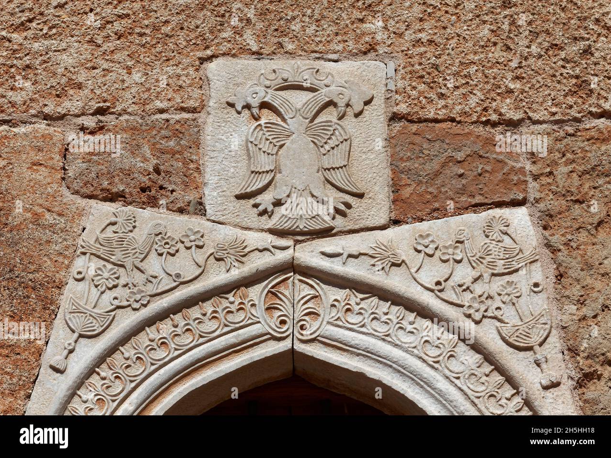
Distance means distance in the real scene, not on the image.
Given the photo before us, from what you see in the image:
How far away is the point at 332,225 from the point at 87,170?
0.85 metres

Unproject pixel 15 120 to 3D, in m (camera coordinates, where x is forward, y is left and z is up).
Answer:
(2.69, 1.00, 0.38)

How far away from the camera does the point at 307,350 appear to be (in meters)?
2.44

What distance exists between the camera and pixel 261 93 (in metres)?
2.67

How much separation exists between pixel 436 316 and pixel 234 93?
1.02m

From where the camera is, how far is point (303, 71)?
270 centimetres

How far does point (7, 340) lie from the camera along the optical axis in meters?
2.43

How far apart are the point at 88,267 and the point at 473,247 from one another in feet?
4.07

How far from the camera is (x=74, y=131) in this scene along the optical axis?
8.75ft

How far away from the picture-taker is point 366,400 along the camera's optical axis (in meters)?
2.54

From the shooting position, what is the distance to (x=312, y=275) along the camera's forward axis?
8.28 ft

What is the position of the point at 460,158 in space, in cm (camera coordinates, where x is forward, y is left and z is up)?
(264, -53, 24)

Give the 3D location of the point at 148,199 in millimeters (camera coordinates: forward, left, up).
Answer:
(2595, 524, 98)

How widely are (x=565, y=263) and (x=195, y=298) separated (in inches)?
47.3

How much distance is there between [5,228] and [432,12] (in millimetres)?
1646

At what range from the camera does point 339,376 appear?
2486mm

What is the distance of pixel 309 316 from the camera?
248cm

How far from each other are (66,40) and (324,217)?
112 centimetres
